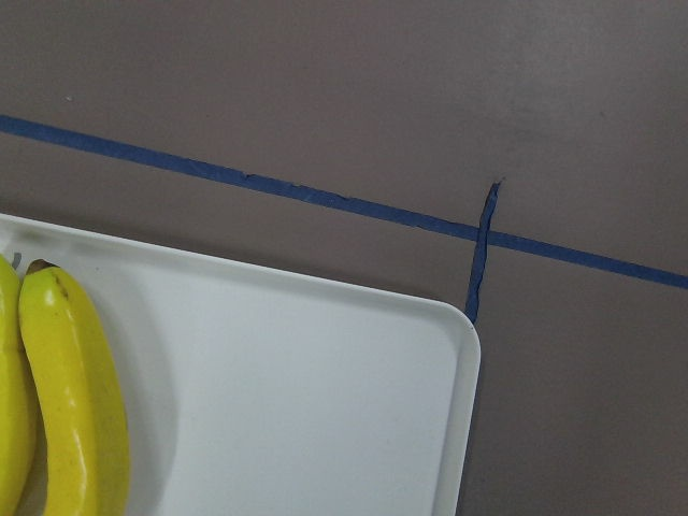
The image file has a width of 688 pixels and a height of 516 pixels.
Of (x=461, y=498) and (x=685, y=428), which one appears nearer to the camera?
(x=461, y=498)

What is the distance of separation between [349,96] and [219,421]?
0.22 metres

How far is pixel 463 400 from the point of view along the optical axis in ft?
1.08

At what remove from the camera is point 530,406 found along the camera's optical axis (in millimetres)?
347

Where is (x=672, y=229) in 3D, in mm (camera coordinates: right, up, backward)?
(249, 24, -379)

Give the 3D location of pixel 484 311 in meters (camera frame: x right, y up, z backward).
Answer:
(0.096, -0.034, -0.343)

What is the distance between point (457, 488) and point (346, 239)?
17.7cm

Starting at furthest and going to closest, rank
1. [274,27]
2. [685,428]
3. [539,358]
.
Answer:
1. [685,428]
2. [539,358]
3. [274,27]

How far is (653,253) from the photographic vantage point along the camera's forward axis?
37.4 cm

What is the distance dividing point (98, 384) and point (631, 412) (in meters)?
0.36

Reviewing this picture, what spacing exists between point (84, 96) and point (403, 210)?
0.21 m

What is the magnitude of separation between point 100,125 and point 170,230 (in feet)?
0.24

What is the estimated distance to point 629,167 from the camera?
1.225 ft

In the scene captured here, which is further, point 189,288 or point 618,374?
point 618,374

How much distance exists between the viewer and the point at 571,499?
0.35 m

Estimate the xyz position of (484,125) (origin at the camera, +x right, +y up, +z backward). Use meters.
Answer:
(0.098, 0.095, -0.350)

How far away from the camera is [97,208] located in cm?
29.5

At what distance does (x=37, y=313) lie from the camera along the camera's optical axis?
0.26m

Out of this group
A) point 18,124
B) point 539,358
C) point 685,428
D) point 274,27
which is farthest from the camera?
point 685,428

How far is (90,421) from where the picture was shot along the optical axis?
25.4 cm

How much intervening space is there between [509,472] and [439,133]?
0.775 ft

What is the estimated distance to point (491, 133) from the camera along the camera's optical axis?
35.1 cm
